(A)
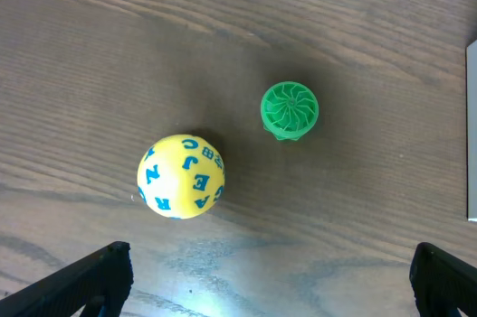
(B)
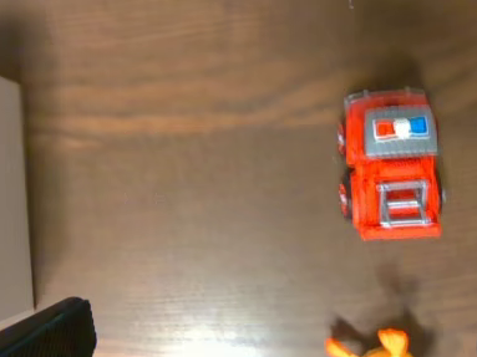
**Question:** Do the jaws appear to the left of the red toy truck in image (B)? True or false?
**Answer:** True

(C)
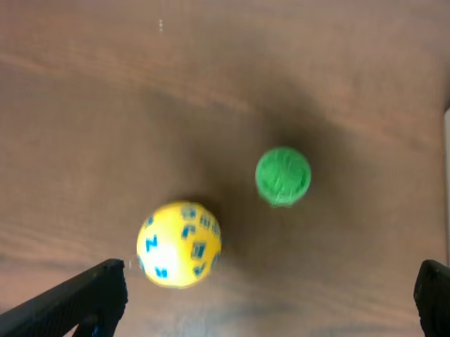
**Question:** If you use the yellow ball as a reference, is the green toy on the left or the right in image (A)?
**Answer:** right

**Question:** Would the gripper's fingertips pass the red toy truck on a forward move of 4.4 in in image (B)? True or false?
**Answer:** False

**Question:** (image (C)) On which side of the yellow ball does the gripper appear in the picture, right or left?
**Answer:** right

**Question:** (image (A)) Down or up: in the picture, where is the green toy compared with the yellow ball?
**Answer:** up

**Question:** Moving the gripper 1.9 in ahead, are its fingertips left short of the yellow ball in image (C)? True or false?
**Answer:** True

